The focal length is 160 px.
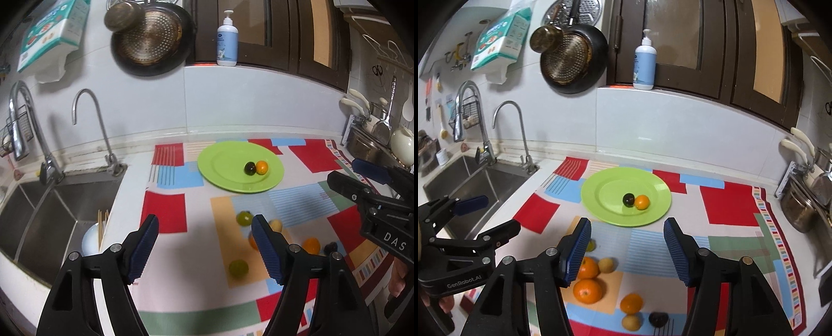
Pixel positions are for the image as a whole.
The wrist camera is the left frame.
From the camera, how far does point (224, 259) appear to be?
217 millimetres

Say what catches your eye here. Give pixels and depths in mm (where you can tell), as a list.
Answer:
- small orange (262, 167): 353 mm
- green plate (220, 158): 420 mm
- steel sink (46, 207)

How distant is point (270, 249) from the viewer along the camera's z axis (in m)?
0.075

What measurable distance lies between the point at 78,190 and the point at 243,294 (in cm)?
53.0

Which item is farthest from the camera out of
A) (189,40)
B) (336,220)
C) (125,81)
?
(125,81)

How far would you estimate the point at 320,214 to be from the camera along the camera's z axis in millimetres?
268

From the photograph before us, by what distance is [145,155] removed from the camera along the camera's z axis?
45.6 centimetres

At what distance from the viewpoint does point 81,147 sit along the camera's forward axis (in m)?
0.434

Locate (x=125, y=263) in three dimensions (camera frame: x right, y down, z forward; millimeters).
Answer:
(-40, 44, 63)

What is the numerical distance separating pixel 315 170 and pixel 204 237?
377mm

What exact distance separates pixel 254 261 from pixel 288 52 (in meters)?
0.629

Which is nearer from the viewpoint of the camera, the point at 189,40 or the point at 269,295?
the point at 269,295

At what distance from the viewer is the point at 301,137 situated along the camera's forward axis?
19.93 inches

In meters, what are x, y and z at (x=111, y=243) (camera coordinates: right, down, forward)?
(-0.167, 0.121, 0.228)

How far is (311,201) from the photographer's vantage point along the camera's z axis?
0.300m

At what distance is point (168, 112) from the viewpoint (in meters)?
0.427

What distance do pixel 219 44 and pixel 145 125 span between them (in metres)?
0.326

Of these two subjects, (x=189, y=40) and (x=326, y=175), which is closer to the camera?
(x=189, y=40)
